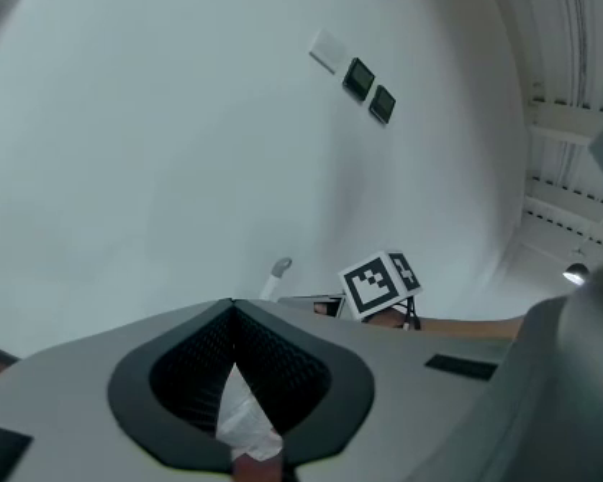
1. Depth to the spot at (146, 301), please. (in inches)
Roughly 19.1 inches from the viewpoint.
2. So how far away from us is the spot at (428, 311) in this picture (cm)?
That's 181.5 centimetres.
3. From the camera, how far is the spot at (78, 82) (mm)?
About 188 millimetres.
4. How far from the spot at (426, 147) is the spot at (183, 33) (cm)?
Estimated: 91.9 centimetres.
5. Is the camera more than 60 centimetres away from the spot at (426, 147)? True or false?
True.
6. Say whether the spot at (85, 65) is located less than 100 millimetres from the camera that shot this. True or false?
False.
